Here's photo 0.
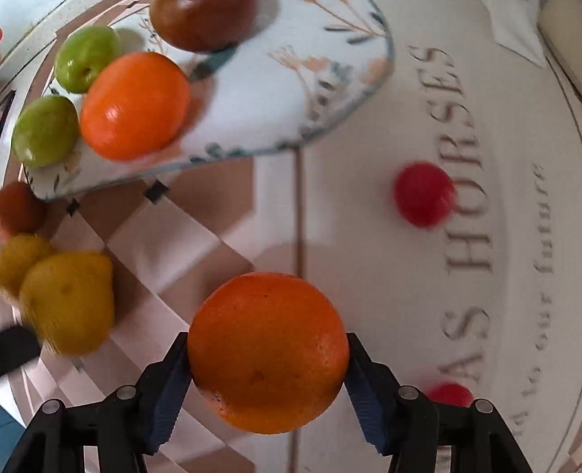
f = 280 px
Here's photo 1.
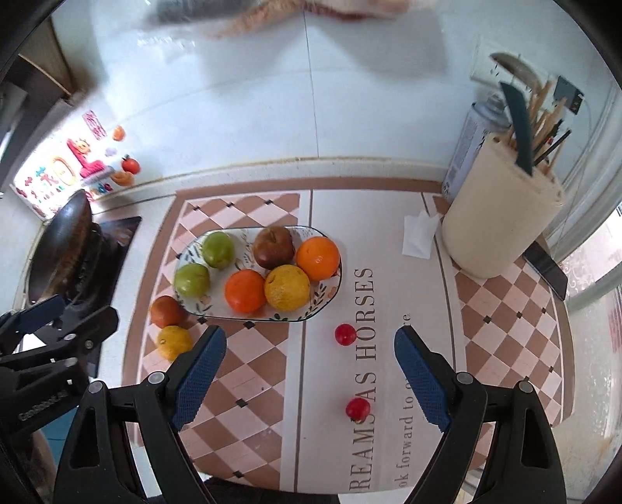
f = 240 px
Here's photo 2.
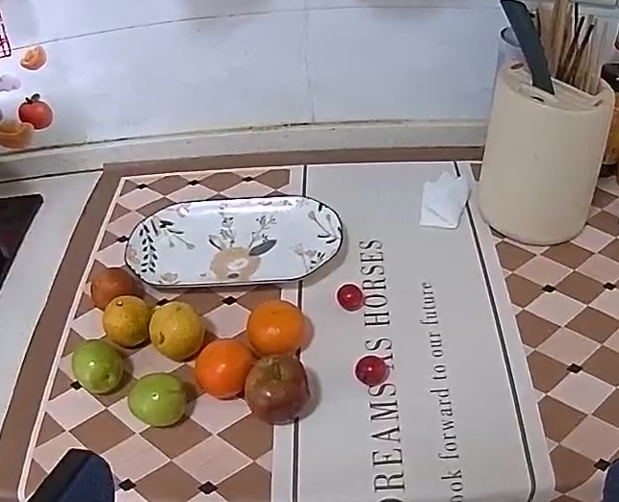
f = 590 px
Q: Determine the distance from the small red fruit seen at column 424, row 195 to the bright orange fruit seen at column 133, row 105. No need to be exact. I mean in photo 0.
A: 130 mm
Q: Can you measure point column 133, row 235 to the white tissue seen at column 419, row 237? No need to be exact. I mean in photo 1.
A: 608 mm
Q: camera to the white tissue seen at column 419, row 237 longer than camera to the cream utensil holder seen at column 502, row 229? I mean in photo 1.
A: Yes
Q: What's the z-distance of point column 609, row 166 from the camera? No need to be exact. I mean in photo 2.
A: 836 mm
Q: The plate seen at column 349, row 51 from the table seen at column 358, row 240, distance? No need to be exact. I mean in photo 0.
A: 102 mm
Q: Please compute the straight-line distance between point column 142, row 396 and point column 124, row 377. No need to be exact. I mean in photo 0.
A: 107 mm
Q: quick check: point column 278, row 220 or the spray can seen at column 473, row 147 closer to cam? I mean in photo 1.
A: The spray can seen at column 473, row 147
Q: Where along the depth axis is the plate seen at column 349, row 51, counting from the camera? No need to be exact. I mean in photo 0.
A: 123 mm
